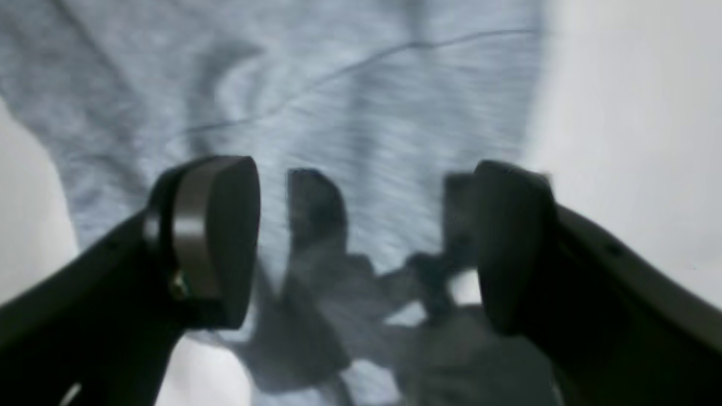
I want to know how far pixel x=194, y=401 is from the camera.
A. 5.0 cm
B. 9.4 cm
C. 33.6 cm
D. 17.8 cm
D. 17.8 cm
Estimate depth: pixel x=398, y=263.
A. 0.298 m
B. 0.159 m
B. 0.159 m
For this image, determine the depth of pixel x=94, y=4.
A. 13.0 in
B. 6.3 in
B. 6.3 in
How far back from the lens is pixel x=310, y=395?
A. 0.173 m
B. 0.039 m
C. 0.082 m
A. 0.173 m
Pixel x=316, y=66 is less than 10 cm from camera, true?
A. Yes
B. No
B. No
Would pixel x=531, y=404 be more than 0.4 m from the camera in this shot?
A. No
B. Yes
A. No
